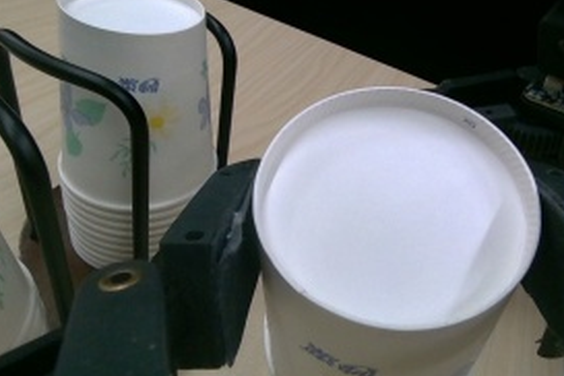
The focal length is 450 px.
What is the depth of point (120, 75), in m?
0.163
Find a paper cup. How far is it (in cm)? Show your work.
Location: (391, 257)
Opposite edges: (261, 248), (536, 248)
Apparent size = 536 − 261 = 275 px
True size ≈ 4.7 cm
Distance = focal length × true size / apparent size = 450 × 4.7 / 275 = 7.7 cm
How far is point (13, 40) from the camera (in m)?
0.150
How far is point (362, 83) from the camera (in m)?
0.482
